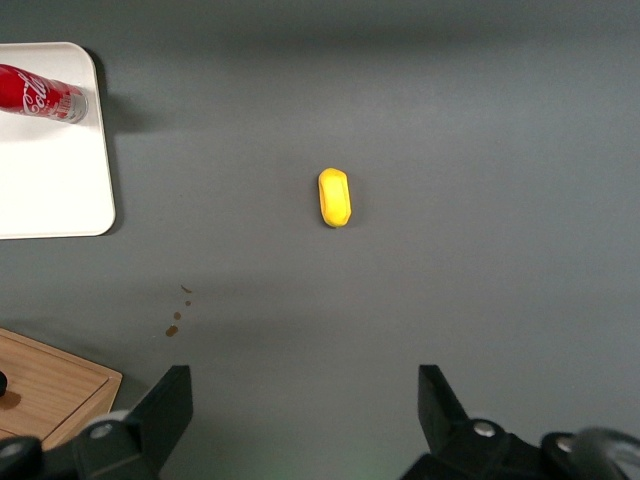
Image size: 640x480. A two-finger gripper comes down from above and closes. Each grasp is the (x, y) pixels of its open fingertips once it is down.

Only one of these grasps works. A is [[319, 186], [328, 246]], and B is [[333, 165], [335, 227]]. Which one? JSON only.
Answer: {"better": "B", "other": "finger_hits_object"}

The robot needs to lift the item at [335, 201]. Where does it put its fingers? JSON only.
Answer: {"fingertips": [[313, 198], [355, 194]]}

